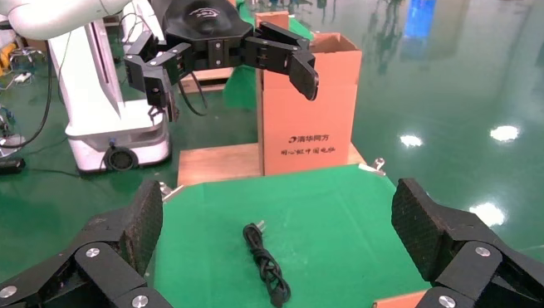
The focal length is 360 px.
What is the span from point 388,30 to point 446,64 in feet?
3.422

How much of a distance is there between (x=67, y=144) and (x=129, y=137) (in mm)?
634

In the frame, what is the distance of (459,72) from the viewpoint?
3.066 m

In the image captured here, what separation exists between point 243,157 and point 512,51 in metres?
2.854

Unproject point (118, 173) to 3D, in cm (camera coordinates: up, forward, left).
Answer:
(-12.2, 225.2, 97.6)

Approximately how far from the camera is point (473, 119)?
2405 millimetres

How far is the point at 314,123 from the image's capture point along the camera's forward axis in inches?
63.11

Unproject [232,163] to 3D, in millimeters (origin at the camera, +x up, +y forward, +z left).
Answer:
(-59, 2283, 249)

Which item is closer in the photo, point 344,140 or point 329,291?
point 329,291

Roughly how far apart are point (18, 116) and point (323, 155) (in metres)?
2.551

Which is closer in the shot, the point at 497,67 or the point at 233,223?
the point at 233,223

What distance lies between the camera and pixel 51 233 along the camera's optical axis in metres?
1.783

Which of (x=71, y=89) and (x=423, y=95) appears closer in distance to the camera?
(x=71, y=89)

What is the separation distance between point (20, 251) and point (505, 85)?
3.381 meters

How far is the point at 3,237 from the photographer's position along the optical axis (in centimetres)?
175.6

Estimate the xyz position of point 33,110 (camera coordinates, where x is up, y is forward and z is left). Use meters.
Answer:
(0.356, 2.897, 1.962)

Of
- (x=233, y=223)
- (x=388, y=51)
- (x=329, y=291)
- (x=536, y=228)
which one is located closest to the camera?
(x=329, y=291)

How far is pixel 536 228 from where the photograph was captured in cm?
155.7

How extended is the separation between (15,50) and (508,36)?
5.100 metres

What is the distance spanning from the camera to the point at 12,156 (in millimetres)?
2366

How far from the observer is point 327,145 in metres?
1.677

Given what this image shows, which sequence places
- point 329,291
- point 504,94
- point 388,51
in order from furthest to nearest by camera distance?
1. point 388,51
2. point 504,94
3. point 329,291

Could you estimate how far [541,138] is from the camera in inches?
86.67
